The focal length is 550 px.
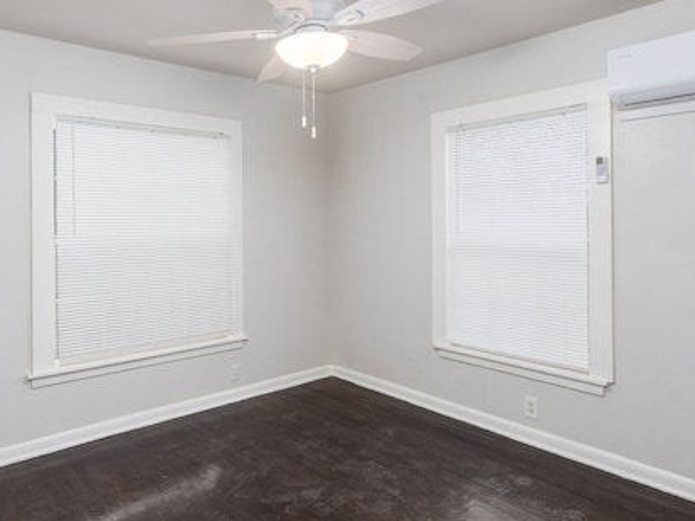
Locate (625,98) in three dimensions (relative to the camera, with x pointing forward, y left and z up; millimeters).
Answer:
(2922, -1439, 853)

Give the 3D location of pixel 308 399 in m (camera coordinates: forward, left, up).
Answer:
(4.34, 0.31, -1.07)

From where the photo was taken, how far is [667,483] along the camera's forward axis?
120 inches

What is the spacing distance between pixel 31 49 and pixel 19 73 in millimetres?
166

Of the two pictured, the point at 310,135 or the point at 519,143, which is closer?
the point at 519,143

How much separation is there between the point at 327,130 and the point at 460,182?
145 cm

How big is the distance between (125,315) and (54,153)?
3.77ft

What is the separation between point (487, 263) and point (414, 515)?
1.73 meters

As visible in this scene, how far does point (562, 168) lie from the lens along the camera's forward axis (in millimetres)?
3378

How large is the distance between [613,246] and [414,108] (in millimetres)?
1716

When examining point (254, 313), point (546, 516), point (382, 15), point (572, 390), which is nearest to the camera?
point (382, 15)

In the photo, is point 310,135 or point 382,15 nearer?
point 382,15

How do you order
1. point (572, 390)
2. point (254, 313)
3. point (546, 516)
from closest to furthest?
point (546, 516) < point (572, 390) < point (254, 313)

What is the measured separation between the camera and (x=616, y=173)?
123 inches

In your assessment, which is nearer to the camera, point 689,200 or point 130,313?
point 689,200

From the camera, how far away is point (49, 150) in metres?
3.19

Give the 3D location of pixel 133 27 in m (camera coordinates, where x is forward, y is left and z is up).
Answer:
(2.96, 1.23, 1.34)

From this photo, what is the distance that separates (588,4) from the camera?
9.43 ft

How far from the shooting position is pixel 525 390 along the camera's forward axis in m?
3.63

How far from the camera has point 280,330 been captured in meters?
4.57

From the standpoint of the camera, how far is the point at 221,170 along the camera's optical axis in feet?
13.3

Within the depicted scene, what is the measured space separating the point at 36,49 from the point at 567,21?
3.13 m

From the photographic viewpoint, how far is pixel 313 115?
4667 millimetres
